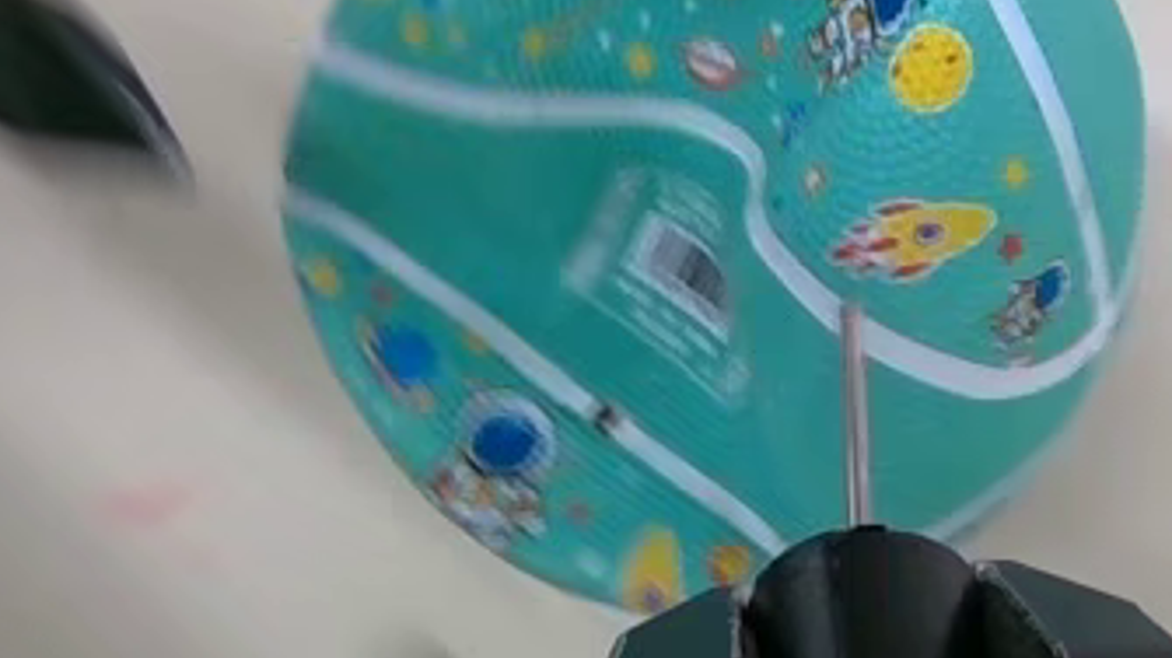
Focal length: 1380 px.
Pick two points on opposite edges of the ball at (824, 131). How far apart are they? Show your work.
Physical size ~ 18.1 cm
Edges: (291, 265), (1136, 53)
Size in pixels = sqrt((1136 - 291)**2 + (265 - 53)**2) = 871 px
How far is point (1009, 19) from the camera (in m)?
0.242
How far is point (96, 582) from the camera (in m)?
0.340
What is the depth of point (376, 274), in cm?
29.0
